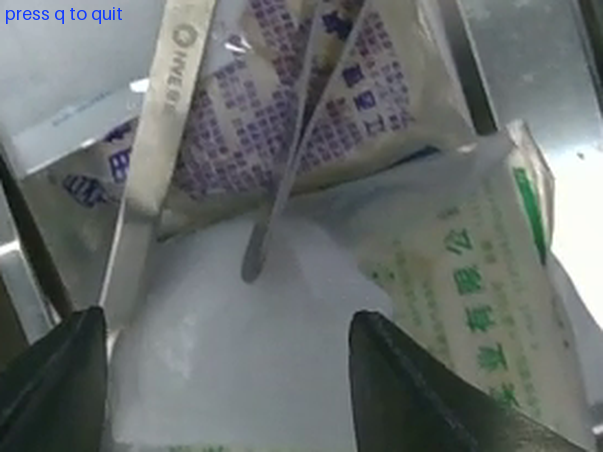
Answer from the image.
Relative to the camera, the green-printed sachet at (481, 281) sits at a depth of 17 cm.
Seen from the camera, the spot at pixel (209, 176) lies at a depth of 18 cm.
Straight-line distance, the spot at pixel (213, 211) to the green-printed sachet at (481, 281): 6 cm.
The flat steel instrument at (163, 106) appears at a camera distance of 17 cm.
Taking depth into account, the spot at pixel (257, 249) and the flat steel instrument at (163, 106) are 3 cm apart.
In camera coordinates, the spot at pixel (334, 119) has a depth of 18 cm.
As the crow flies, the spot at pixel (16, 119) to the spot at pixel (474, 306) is 10 cm.
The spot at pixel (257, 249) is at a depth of 17 cm.
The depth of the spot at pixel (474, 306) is 17 cm.
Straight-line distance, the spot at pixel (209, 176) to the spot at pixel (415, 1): 6 cm.
